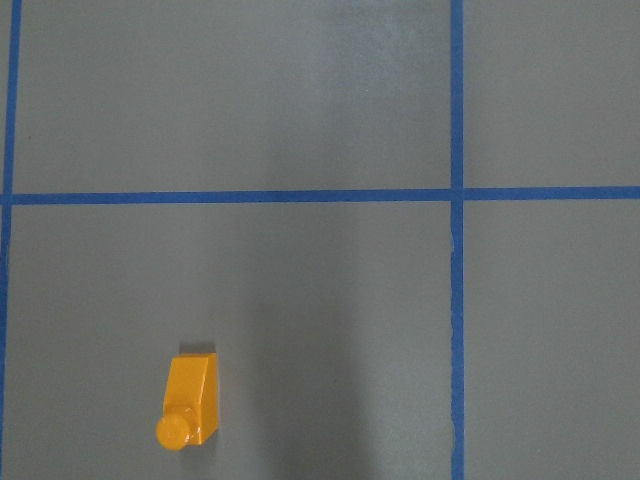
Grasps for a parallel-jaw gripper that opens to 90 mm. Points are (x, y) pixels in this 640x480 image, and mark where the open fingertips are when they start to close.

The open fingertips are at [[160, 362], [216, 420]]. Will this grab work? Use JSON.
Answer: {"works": false, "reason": "slips"}

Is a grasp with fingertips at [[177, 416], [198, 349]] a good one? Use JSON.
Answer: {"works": false, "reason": "finger_hits_object"}

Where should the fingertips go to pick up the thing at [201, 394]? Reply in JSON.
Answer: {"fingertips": [[157, 399], [218, 398]]}

